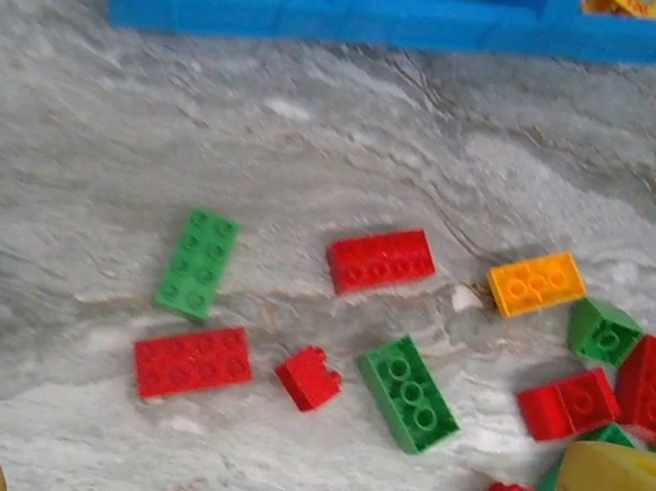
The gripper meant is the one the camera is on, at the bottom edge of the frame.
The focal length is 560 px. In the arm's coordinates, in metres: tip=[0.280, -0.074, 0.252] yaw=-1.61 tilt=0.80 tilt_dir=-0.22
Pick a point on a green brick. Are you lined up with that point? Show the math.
Green brick: at (197, 262)
Spot straight below the gripper: (204, 468)
Gap right in the picture: about -0.010 m
Gap up in the picture: about 0.116 m
Picture right, in the arm's axes = (cos(yaw), sin(yaw)) = (cos(-1.61), sin(-1.61)) = (-0.039, -0.999)
Picture up, in the arm's axes = (-sin(yaw), cos(yaw)) = (0.999, -0.039)
Move = gap right * picture right + gap up * picture up = -0.010 * (-0.039, -0.999) + 0.116 * (0.999, -0.039) = (0.116, 0.005) m
Target = tip + move = (0.280, -0.074) + (0.116, 0.005) = (0.396, -0.069) m
Length of the move = sqrt(0.116^2 + 0.005^2) = 0.116 m
Lined up (within 0.02 m)? 0.116 >= 0.02, so no
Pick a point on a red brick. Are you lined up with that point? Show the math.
Red brick: at (380, 261)
Spot straight below the gripper: (204, 468)
Gap right in the picture: about 0.105 m
Gap up in the picture: about 0.124 m
Picture right, in the arm's axes = (cos(yaw), sin(yaw)) = (cos(-1.61), sin(-1.61)) = (-0.039, -0.999)
Picture up, in the arm's axes = (-sin(yaw), cos(yaw)) = (0.999, -0.039)
Move = gap right * picture right + gap up * picture up = 0.105 * (-0.039, -0.999) + 0.124 * (0.999, -0.039) = (0.120, -0.110) m
Target = tip + move = (0.280, -0.074) + (0.120, -0.110) = (0.400, -0.184) m
Length of the move = sqrt(0.120^2 + (-0.110)^2) = 0.163 m
Lined up (within 0.02 m)? 0.163 >= 0.02, so no
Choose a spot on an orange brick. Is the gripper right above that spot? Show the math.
Orange brick: at (536, 282)
Spot straight below the gripper: (204, 468)
Gap right in the picture: about 0.216 m
Gap up in the picture: about 0.116 m
Picture right, in the arm's axes = (cos(yaw), sin(yaw)) = (cos(-1.61), sin(-1.61)) = (-0.039, -0.999)
Picture up, in the arm's axes = (-sin(yaw), cos(yaw)) = (0.999, -0.039)
Move = gap right * picture right + gap up * picture up = 0.216 * (-0.039, -0.999) + 0.116 * (0.999, -0.039) = (0.107, -0.220) m
Target = tip + move = (0.280, -0.074) + (0.107, -0.220) = (0.387, -0.294) m
Length of the move = sqrt(0.107^2 + (-0.220)^2) = 0.245 m
Lined up (within 0.02 m)? 0.245 >= 0.02, so no
